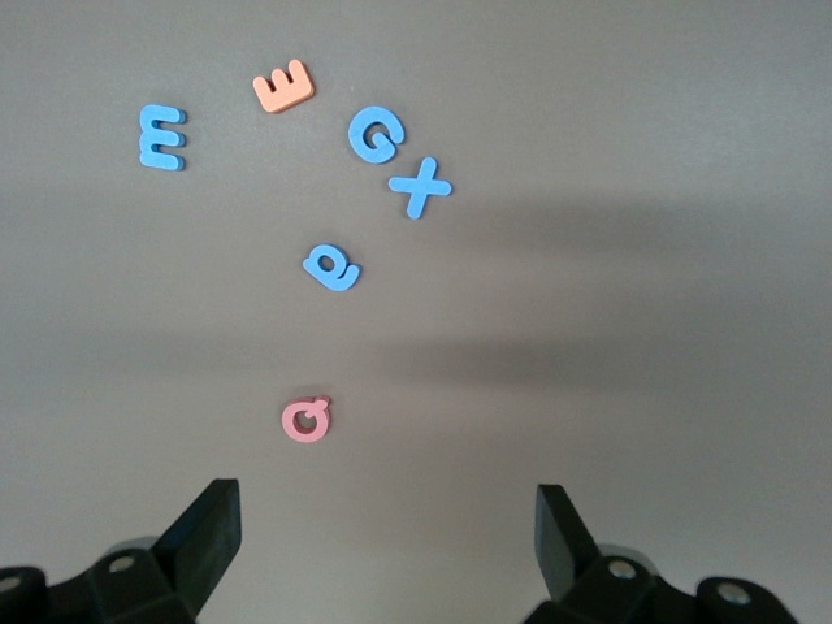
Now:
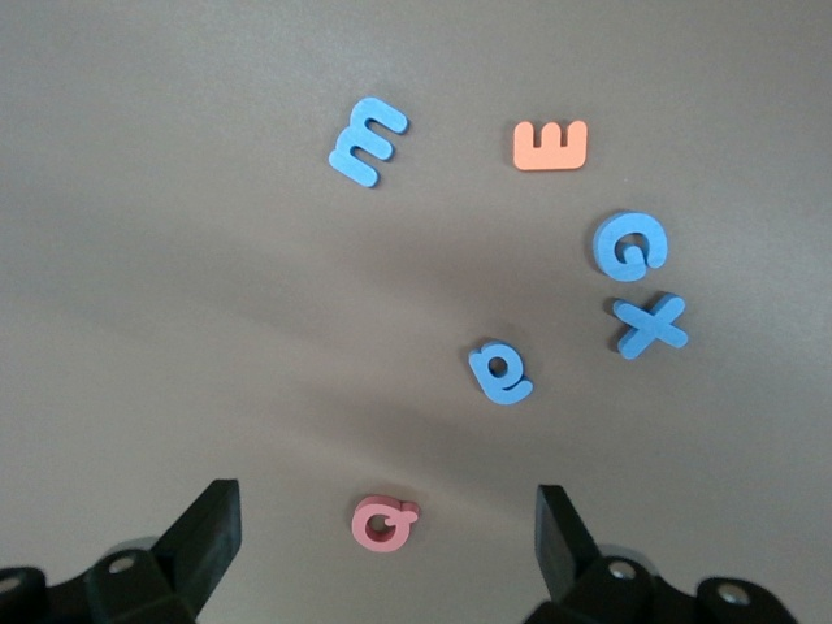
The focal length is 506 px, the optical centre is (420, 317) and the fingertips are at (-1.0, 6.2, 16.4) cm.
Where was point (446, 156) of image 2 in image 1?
[220, 125]
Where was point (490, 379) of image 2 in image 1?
[325, 274]
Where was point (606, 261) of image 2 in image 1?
[363, 152]
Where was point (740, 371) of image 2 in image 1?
[502, 195]
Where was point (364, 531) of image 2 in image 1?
[294, 428]
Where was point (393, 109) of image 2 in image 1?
[165, 107]
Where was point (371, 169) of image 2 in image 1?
[172, 156]
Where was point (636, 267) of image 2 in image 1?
[385, 147]
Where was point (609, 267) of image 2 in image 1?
[367, 155]
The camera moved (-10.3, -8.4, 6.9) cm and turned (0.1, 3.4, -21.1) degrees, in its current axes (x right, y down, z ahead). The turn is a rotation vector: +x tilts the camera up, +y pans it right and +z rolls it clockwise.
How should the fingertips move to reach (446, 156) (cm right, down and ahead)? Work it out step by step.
Same point in image 1: (220, 125)
Lens distortion: small
Without the rotation = (220, 125) rotated by (-0.1, -3.4, 21.1) degrees = (270, 56)
Parallax in x = 270 - 446 = -176 px
Pixels from centre = 270 - 420 = -150 px
Depth = (focal length × move right - pixels from centre × move ahead) / parallax = (506 × (-10.3) - (-150) × 6.9) / (-176) = (-5211.8 - (-1035)) / (-176) = -4176.8 / (-176) = 23.7 cm
Right of the camera = (x - centre x) × depth / focal length = (446 - 420) × 23.7 / 506 = 1.2 cm
Down from the camera = (y - centre y) × depth / focal length = (156 - 317) × 23.7 / 506 = -7.5 cm
From the fingertips = (right, down, depth) - fingertips = (1.2, -7.5, 23.7) - (-1.0, 6.2, 16.4) = (2.2, -13.7, 7.3) cm
Is that point where the fingertips would close? no
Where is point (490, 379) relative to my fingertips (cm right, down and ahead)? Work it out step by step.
Same point in image 1: (325, 274)
Lens distortion: small
Without the rotation = (325, 274) rotated by (-0.1, -3.4, 21.1) degrees = (316, 237)
Parallax in x = 316 - 490 = -174 px
Pixels from centre = 316 - 420 = -104 px
Depth = (focal length × move right - pixels from centre × move ahead) / parallax = (506 × (-10.3) - (-104) × 6.9) / (-174) = (-5211.8 - (-717.6)) / (-174) = -4494.2 / (-174) = 25.8 cm
Right of the camera = (x - centre x) × depth / focal length = (490 - 420) × 25.8 / 506 = 3.6 cm
Down from the camera = (y - centre y) × depth / focal length = (379 - 317) × 25.8 / 506 = 3.2 cm
From the fingertips = (right, down, depth) - fingertips = (3.6, 3.2, 25.8) - (-1.0, 6.2, 16.4) = (4.6, -3.0, 9.4) cm
Is that point where the fingertips would close? no
